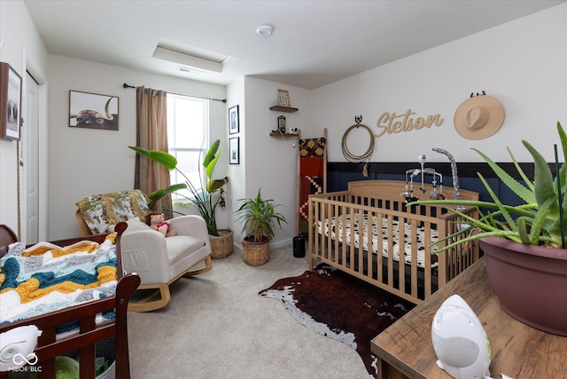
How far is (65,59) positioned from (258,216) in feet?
8.65

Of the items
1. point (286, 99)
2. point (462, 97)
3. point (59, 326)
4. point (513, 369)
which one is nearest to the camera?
point (513, 369)

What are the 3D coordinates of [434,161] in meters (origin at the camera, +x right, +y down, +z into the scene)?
(1.50, -0.28, 2.52)

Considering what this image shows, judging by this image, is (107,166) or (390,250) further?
(107,166)

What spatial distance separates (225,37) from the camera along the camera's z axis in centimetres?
229

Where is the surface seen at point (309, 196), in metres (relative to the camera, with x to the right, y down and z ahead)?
(0.29, 0.08, 2.77)

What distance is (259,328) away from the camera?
1825 millimetres

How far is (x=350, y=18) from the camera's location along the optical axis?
1990 mm

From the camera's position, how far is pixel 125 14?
1949 mm

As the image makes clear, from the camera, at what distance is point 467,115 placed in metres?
2.23

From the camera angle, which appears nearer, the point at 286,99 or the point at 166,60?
the point at 166,60

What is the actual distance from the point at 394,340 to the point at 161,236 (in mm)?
1905

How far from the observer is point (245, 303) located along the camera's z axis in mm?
2146

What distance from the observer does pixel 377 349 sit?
572 millimetres

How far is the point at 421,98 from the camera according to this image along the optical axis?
2588mm

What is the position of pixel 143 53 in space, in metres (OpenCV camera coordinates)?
(-1.45, -1.40, 2.62)

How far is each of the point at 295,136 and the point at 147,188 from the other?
6.81 ft

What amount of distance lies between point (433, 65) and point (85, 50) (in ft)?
11.3

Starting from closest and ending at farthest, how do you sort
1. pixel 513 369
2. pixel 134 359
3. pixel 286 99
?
1. pixel 513 369
2. pixel 134 359
3. pixel 286 99

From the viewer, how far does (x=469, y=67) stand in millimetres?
2244

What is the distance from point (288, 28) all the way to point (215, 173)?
2.18 m

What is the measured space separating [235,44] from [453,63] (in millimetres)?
2050
